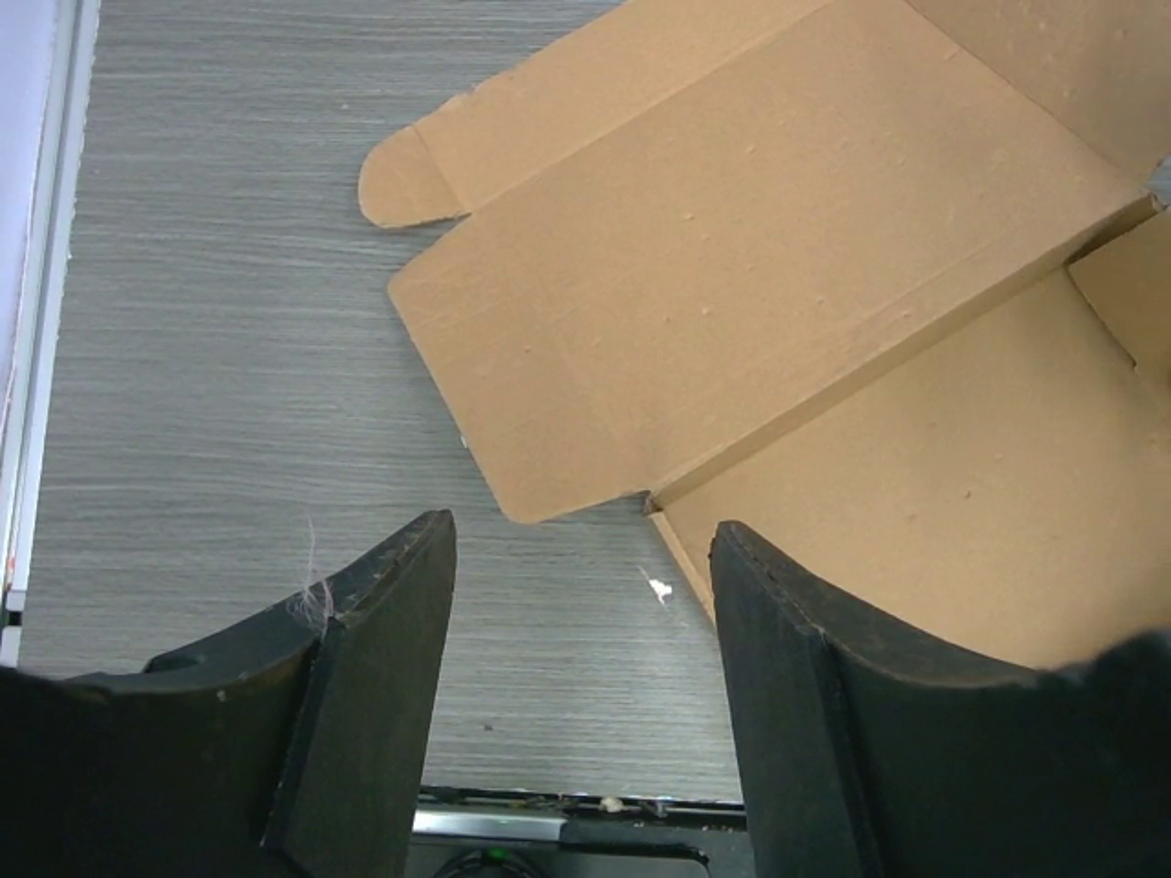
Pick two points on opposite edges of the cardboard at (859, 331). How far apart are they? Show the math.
True size ≈ 35.1 cm
Opposite edges: (410, 331), (1107, 331)
Size in the image = 1107 - 410 = 697 px
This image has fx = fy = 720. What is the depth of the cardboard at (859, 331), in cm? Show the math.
Distance from the camera = focal length × true size / size in the image = 720 × 35.1 / 697 = 36.3 cm
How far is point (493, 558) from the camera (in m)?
0.354
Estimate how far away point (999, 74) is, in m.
0.371
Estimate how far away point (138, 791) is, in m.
0.051
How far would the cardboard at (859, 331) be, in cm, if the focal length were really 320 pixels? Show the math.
Distance from the camera = focal length × true size / size in the image = 320 × 35.1 / 697 = 16.1 cm
